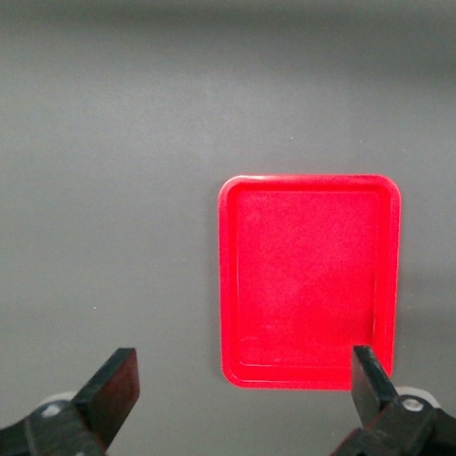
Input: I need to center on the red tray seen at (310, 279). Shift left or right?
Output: Right
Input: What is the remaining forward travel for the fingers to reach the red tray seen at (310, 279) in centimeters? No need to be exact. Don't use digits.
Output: Forty-one centimetres
